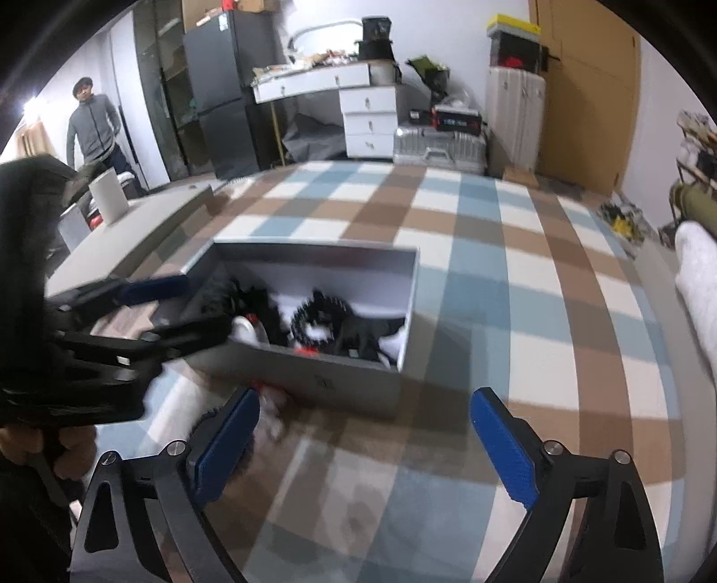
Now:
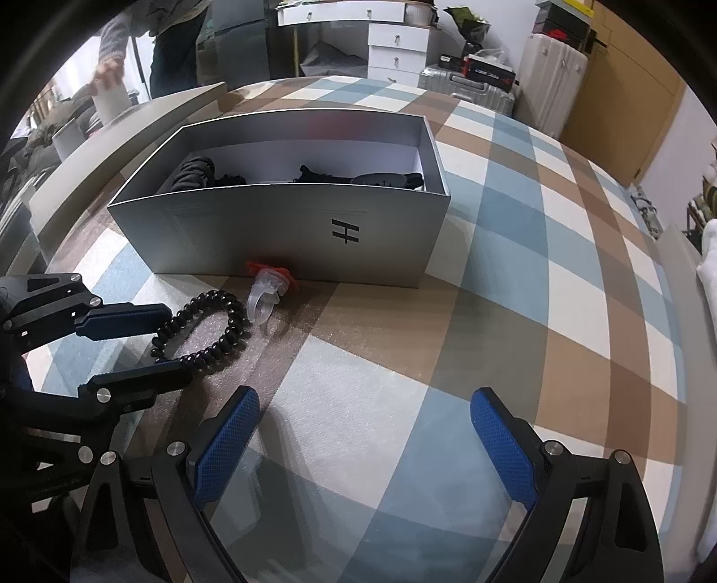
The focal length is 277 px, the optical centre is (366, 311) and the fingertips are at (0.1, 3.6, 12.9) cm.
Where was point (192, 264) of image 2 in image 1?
[215, 369]
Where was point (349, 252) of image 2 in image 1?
[329, 392]
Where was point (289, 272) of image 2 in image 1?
[283, 389]
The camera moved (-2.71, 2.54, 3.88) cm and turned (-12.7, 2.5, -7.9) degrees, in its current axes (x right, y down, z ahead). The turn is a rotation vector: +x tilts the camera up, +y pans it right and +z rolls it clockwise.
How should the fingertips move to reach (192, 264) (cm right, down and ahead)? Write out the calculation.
Same point in image 1: (215, 369)
Lens distortion: too large to triangulate
Depth by eye ≈ 14.2 cm
Right of the camera ≈ -10.6 cm
Down from the camera ≈ -2.9 cm
Offset = (right, down, depth) − fingertips = (-10.6, -2.9, 14.2) − (0.1, 3.6, 12.9) = (-10.7, -6.5, 1.3) cm
If I closed now, would that point be between the fingertips? no
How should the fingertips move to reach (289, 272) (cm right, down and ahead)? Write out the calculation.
Same point in image 1: (283, 389)
Lens distortion: too large to triangulate
Depth by eye ≈ 14.6 cm
Right of the camera = (x − centre x) × depth ÷ focal length = (289 − 366) × 14.6 ÷ 277 = -4.1 cm
Down from the camera = (y − centre y) × depth ÷ focal length = (272 − 311) × 14.6 ÷ 277 = -2.1 cm
Offset = (right, down, depth) − fingertips = (-4.1, -2.1, 14.6) − (0.1, 3.6, 12.9) = (-4.2, -5.7, 1.7) cm
If I closed now, would that point be between the fingertips? no
